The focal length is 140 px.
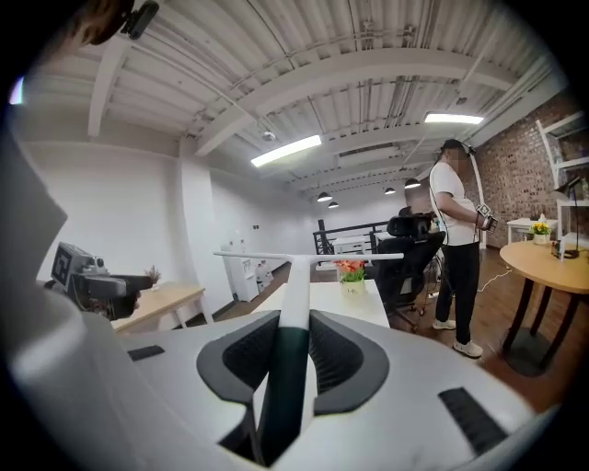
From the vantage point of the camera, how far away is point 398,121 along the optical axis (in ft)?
6.62

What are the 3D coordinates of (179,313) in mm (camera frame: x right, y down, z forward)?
(-1593, 1074, 1427)

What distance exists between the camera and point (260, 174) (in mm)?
3498

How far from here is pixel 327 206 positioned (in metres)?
5.49

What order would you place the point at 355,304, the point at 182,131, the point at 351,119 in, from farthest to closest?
the point at 351,119 > the point at 182,131 > the point at 355,304

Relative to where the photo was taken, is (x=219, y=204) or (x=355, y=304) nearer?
(x=355, y=304)

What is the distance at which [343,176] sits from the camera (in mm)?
4317

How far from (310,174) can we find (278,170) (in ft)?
5.49

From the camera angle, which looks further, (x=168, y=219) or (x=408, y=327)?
(x=168, y=219)

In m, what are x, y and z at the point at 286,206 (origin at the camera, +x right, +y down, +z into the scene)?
(-0.333, -1.022, 4.887)

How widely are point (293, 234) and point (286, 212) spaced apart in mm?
817

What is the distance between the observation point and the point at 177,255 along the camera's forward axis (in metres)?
1.62

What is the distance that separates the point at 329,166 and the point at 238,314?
14.879 feet

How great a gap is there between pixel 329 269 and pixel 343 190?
11.043 ft

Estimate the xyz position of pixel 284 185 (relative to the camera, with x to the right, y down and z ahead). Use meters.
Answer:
(-0.411, -1.831, 4.930)

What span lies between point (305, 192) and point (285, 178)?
1297mm

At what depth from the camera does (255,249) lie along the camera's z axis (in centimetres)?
323.6

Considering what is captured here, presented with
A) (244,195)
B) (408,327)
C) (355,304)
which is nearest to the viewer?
(355,304)

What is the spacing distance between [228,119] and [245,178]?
1.84 m

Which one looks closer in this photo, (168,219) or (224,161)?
(168,219)

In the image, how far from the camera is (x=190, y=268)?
167.1 cm

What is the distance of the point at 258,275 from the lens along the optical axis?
296.9 cm

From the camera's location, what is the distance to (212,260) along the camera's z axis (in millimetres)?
1900
